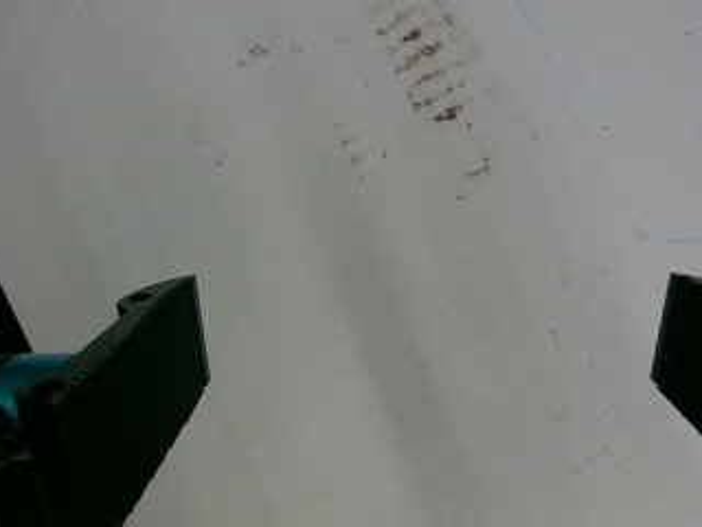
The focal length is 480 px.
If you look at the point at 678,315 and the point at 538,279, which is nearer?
the point at 678,315

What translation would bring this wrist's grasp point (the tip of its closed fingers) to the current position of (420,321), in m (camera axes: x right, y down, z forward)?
(0.020, 0.023, 0.130)

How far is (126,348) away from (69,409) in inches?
0.55

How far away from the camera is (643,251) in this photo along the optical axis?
24.3 centimetres

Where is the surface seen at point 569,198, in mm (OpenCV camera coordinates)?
(115, -34, 244)

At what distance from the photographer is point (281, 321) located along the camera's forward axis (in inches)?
9.50

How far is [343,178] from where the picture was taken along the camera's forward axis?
0.24m

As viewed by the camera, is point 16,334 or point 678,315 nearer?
point 678,315

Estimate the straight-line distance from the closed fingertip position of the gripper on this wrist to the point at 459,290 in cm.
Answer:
13.7

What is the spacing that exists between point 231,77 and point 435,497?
0.24 m

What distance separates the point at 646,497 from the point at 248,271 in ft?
0.77

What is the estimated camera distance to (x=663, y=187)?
9.64 inches

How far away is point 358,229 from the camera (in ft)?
0.80

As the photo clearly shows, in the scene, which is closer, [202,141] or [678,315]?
[678,315]

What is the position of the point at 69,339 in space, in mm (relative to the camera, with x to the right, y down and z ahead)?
(-138, 37, 241)

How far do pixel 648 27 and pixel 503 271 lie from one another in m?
0.16

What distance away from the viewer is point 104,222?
243 mm

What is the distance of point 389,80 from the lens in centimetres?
24.6

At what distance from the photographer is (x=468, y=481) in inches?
9.37

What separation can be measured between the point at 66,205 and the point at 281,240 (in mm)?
108

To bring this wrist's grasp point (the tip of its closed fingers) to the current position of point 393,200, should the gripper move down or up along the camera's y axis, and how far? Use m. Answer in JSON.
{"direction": "up", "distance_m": 0.038}

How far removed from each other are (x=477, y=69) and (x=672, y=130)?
0.11 m

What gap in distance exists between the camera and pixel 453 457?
23.9 cm

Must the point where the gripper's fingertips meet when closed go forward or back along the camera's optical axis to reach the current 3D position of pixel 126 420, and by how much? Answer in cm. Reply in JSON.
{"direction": "back", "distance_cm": 3.7}

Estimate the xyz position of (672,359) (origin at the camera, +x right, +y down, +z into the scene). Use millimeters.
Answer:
(62, 18, 88)
